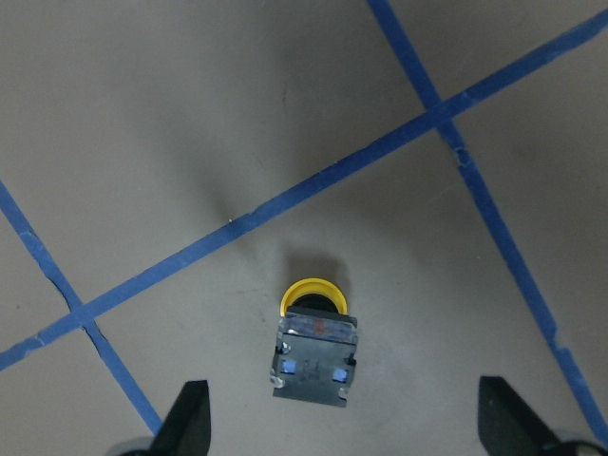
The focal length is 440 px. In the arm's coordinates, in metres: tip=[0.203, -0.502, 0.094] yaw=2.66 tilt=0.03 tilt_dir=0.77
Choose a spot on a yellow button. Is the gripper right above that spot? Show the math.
Yellow button: pixel (313, 354)
Going straight down, the gripper lands at: (335, 347)
Error right in the picture ≈ -0.009 m
Error up in the picture ≈ -0.004 m
Picture right, in the arm's axes = (cos(yaw), sin(yaw)) = (cos(2.66), sin(2.66)) = (-0.886, 0.463)
Picture up, in the arm's axes = (-sin(yaw), cos(yaw)) = (-0.463, -0.886)
Move = error right · picture right + error up · picture up = -0.009 · (-0.886, 0.463) + (-0.004) · (-0.463, -0.886) = (0.010, -0.001) m
New position = tip + move = (0.203, -0.502) + (0.010, -0.001) = (0.213, -0.503) m
Length of the move = √(0.010² + (-0.001)²) = 0.010 m
Lined up (within 0.02 m)? 0.010 < 0.02, so yes
